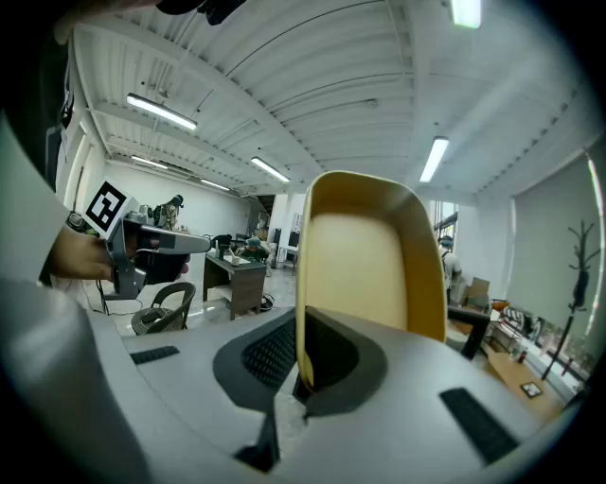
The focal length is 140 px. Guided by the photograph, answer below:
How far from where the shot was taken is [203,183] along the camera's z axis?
4.554 meters

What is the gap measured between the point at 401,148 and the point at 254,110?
2.253m

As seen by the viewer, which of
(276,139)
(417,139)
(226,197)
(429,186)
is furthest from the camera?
(226,197)

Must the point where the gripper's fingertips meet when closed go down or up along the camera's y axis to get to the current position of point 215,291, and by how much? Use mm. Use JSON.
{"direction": "down", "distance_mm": 761}

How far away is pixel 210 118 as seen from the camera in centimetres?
169.9

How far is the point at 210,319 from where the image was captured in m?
1.455

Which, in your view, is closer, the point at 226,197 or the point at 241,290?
the point at 241,290

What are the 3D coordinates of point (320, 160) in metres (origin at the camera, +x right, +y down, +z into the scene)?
(0.330, -1.680, 2.776)

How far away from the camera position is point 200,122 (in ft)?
5.761

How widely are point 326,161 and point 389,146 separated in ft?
4.266

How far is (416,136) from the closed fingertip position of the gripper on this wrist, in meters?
2.437

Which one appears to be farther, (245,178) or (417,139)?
(245,178)

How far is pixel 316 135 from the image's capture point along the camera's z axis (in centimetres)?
202.6

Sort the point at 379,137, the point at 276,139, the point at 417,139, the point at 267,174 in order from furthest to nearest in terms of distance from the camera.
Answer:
the point at 267,174, the point at 276,139, the point at 379,137, the point at 417,139

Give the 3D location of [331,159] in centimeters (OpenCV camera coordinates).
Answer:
(55.0, -164.8, 267.0)

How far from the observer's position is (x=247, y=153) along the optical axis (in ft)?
9.444

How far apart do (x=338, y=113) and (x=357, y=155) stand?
1000 mm

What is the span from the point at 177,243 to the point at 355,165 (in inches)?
127.30

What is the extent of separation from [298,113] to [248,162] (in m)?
2.217

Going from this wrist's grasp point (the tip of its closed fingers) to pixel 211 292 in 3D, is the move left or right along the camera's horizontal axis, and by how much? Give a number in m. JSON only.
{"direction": "left", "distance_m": 1.445}

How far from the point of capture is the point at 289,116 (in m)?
1.671

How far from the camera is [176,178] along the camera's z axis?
153.44 inches

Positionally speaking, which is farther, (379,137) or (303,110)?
(379,137)

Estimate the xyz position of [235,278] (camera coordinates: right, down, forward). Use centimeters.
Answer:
(-72.0, 39.7, 138.2)

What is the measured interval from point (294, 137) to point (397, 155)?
69.89 inches

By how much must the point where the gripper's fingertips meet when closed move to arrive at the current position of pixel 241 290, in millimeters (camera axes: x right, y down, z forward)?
(-688, 507, 1364)

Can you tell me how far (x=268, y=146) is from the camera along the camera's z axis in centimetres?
250.2
